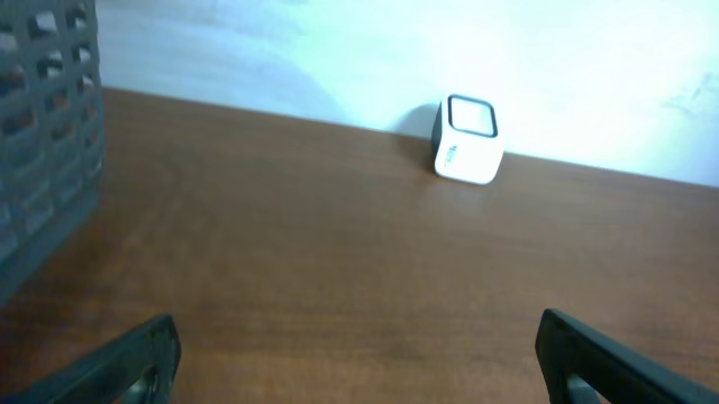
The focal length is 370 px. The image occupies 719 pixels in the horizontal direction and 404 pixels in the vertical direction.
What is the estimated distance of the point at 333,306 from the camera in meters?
0.299

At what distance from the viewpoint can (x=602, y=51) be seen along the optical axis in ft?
1.869

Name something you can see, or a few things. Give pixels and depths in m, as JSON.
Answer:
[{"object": "scanner", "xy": [469, 139], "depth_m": 0.503}]

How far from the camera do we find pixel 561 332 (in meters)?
0.084

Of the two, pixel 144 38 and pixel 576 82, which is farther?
pixel 576 82

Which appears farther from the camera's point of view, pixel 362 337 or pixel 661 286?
pixel 661 286

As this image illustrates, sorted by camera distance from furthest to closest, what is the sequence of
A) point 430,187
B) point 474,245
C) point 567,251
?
point 430,187 → point 567,251 → point 474,245

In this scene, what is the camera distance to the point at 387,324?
29.5 cm

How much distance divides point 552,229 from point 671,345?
170 millimetres

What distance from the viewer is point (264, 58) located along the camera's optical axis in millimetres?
558

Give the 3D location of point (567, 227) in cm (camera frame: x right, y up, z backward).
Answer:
(27.6, -3.2, -48.2)

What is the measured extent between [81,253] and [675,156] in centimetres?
91.7

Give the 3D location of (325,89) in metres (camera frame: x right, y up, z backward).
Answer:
(-0.057, 0.184, -0.587)

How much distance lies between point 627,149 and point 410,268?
22.41 inches

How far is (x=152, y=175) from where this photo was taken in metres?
0.397

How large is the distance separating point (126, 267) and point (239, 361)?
0.128 m

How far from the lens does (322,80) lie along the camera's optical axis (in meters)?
0.579

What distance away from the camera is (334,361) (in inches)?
10.20
